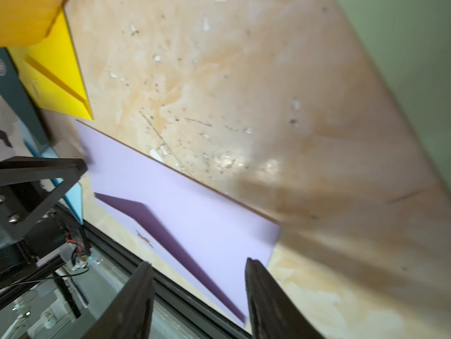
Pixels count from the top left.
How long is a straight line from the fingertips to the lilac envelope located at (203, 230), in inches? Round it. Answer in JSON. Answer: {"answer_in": 2}
